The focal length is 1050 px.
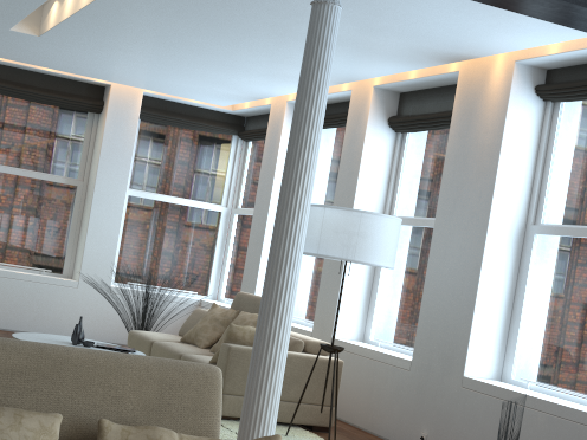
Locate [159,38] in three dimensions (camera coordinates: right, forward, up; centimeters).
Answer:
(-115, 894, 155)

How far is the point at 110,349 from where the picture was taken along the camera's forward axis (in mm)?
7804

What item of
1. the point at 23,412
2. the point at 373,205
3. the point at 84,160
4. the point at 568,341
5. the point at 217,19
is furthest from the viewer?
the point at 84,160

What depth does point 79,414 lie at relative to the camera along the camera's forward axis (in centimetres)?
276

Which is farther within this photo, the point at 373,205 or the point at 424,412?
the point at 373,205

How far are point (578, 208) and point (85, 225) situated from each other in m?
6.32

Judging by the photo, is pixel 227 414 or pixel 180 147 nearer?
pixel 227 414

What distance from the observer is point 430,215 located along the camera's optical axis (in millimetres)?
9208

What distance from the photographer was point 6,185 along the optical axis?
470 inches

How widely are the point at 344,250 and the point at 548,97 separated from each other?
1906 millimetres

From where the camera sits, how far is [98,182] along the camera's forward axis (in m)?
12.1

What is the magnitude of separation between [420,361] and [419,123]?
2215 mm

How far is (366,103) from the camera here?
9779mm

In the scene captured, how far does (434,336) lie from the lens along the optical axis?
818 cm

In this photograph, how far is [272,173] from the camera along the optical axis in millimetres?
11393

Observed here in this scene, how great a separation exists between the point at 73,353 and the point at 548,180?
569 centimetres

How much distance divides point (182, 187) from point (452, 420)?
5984 mm

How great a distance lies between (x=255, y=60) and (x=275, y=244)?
4.28m

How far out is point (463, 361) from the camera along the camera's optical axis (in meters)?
7.81

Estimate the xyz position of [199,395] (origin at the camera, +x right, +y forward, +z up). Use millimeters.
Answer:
(-264, 2931, -494)

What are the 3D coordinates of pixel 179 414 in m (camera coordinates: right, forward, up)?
(-0.32, 2.89, -0.54)

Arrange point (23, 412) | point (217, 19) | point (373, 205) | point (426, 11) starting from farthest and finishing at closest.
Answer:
1. point (373, 205)
2. point (217, 19)
3. point (426, 11)
4. point (23, 412)

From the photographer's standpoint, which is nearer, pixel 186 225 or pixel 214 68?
pixel 214 68
